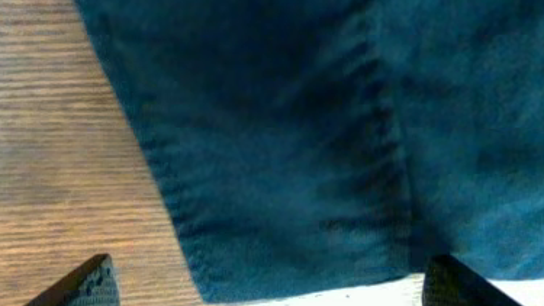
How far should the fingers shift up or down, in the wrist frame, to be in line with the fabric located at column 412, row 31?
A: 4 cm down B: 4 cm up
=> B
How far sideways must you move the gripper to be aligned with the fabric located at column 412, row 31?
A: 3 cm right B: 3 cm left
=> A
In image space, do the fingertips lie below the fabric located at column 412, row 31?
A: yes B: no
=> A
